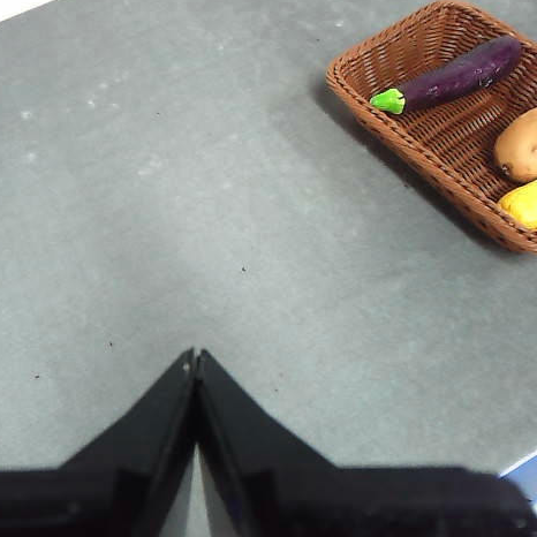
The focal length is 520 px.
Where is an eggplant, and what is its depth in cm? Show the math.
Location: (490, 61)
Edges: (442, 66), (456, 97)
Span in the image = √((456 − 442)² + (97 − 66)²) = 34 px
True span ≈ 3.4 cm
Depth = focal length × true span ÷ span in the image = 520 × 3.4 ÷ 34 = 52.0 cm
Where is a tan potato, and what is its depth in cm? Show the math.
Location: (526, 145)
Edges: (524, 113), (524, 181)
Span in the image = 181 − 113 = 68 px
True span ≈ 6.6 cm
Depth = focal length × true span ÷ span in the image = 520 × 6.6 ÷ 68 = 50.5 cm
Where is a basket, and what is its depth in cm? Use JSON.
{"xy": [446, 140], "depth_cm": 54.1}
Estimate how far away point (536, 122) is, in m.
0.475
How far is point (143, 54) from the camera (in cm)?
68.1
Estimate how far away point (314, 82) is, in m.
0.621
